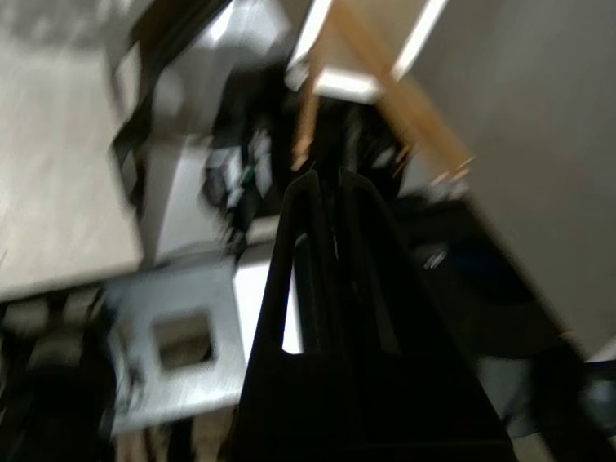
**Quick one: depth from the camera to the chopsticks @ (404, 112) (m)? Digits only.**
0.313

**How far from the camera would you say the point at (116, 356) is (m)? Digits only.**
0.479

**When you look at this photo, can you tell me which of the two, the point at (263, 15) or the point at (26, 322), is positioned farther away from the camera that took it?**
point at (263, 15)

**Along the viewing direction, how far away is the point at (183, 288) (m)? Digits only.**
0.473

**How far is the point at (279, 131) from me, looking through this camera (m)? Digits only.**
0.774

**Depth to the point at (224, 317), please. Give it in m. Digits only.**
0.484

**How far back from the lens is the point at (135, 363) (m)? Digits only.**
0.487

